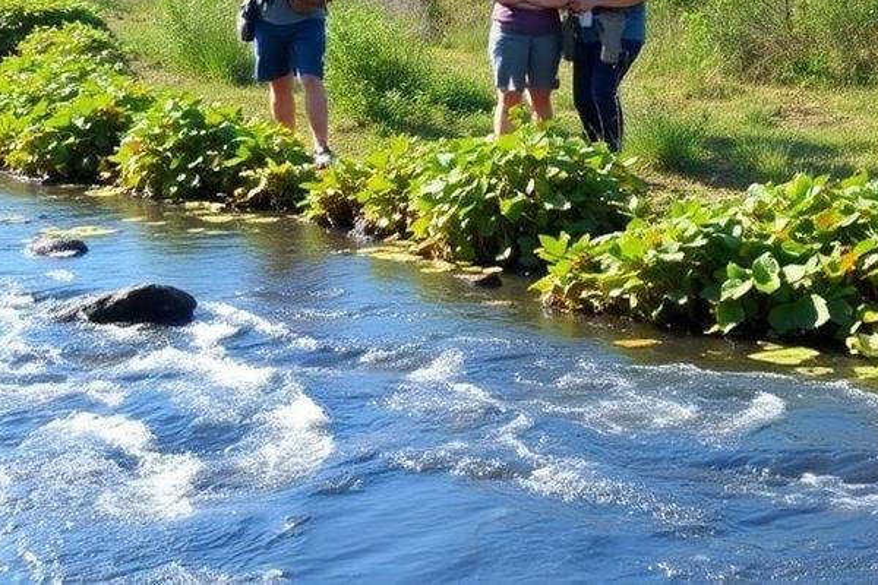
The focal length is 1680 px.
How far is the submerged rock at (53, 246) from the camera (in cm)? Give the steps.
Endpoints: (26, 247), (89, 247)
Actual span ≈ 33.5 cm
Span in the image = 89 − 26 = 63 px
Distance from the camera = focal length × actual span ÷ span in the image = 1680 × 33.5 ÷ 63 = 893.3 cm
